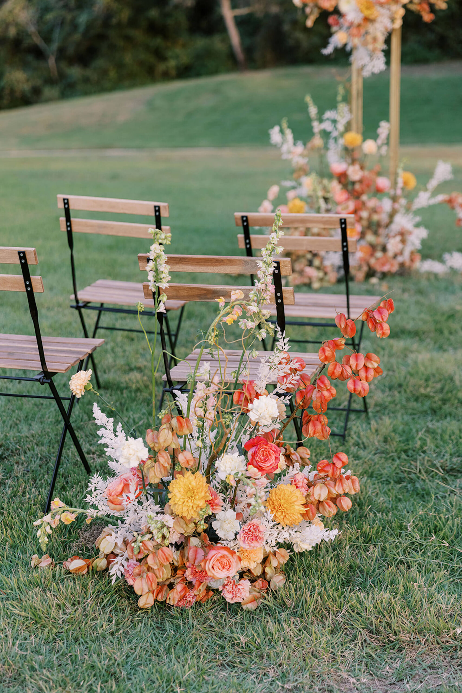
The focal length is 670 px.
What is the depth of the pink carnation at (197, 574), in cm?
210.2
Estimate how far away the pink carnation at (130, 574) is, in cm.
214.6
